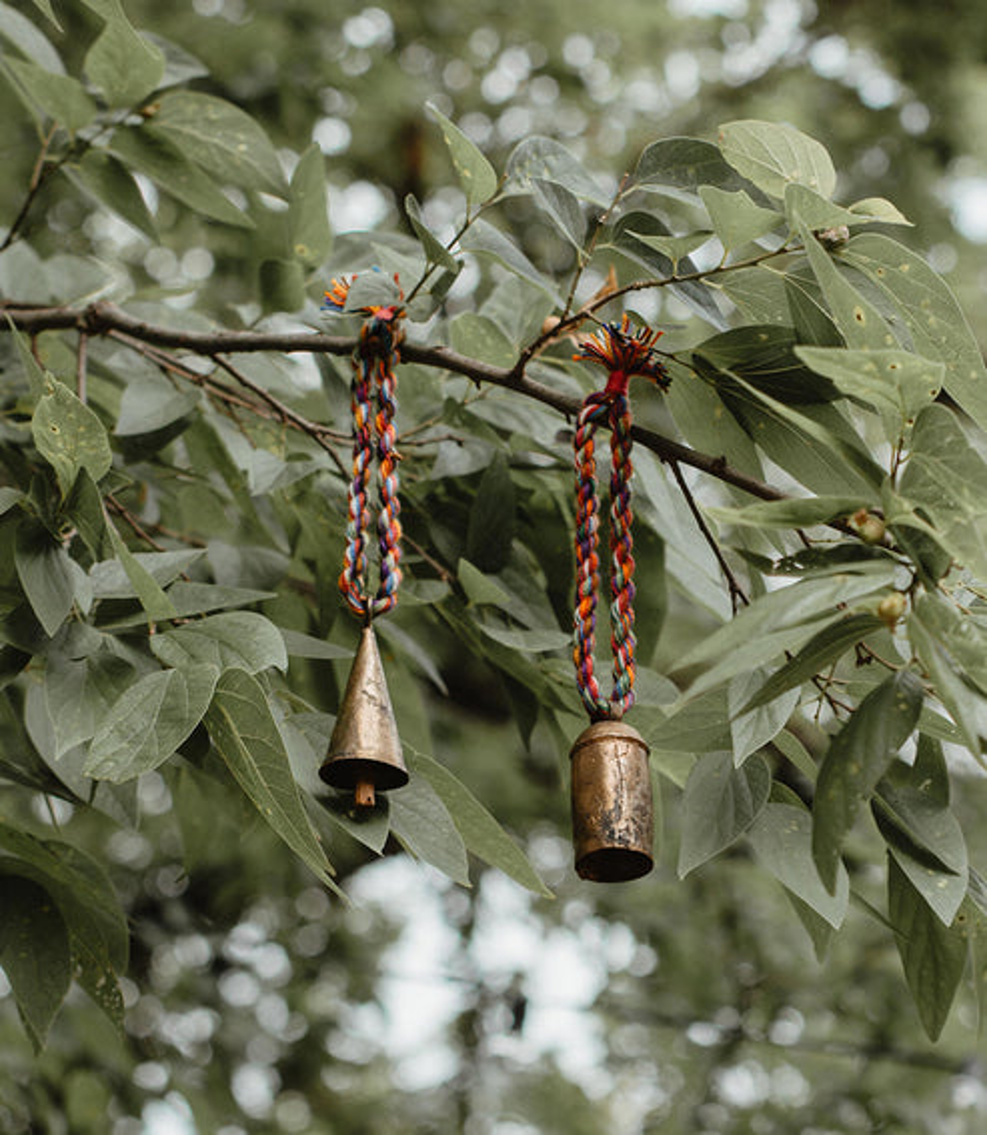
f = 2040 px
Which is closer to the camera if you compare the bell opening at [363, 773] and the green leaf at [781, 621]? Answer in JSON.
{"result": "green leaf"}
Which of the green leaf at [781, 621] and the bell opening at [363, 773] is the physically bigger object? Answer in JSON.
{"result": "green leaf"}
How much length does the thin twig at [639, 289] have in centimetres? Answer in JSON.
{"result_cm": 13.4}
